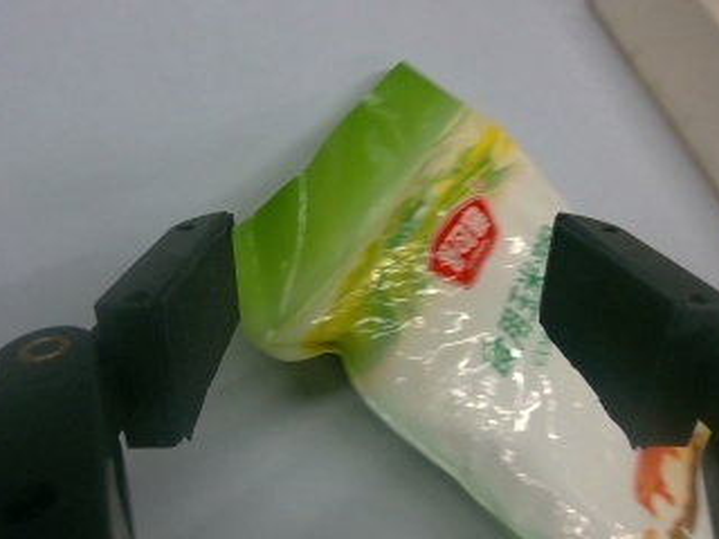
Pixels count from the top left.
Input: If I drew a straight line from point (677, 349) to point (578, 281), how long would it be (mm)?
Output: approx. 25mm
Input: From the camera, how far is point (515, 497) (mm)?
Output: approx. 143mm
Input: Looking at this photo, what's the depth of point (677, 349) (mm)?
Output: approx. 76mm
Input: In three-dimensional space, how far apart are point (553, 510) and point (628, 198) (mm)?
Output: approx. 174mm
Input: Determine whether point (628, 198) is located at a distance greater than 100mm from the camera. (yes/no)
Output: yes
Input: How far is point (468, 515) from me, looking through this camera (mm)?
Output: approx. 157mm
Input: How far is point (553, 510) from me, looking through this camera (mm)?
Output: approx. 144mm
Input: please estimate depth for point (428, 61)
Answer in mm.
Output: approx. 226mm
